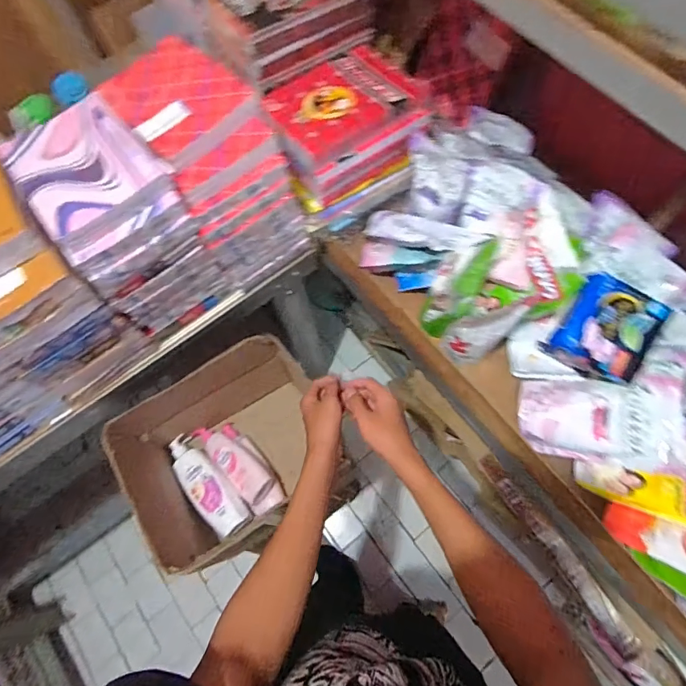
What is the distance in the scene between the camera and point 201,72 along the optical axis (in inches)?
25.81

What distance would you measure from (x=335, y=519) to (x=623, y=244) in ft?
3.688

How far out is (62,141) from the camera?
615 millimetres

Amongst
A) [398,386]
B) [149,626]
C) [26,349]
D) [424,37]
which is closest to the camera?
[26,349]

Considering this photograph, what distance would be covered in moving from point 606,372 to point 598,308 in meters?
0.088

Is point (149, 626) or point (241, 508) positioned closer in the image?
point (241, 508)

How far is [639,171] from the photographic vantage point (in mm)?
960

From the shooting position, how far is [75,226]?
55.5cm

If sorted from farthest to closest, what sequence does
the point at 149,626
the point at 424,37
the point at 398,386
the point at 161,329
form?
the point at 149,626 > the point at 398,386 > the point at 424,37 > the point at 161,329

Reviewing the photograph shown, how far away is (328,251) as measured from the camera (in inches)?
33.87

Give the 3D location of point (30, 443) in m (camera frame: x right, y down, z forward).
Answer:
(-0.535, 0.172, 0.763)

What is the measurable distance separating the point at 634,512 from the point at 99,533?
1.470 m

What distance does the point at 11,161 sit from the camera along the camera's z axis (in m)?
0.600

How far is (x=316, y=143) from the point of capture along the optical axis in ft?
2.398

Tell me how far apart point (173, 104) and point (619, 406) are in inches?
30.27

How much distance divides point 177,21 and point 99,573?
1537mm

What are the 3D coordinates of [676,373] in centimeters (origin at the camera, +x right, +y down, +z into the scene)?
(48.0, 4.3, 64.0)

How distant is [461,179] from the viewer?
2.358 ft

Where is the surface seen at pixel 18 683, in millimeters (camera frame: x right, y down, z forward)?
(-852, 894, 1167)

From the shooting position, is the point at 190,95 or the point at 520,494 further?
the point at 520,494

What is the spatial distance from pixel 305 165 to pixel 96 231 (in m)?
0.337

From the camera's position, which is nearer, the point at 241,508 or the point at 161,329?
the point at 161,329

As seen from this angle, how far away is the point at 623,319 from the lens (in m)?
0.611
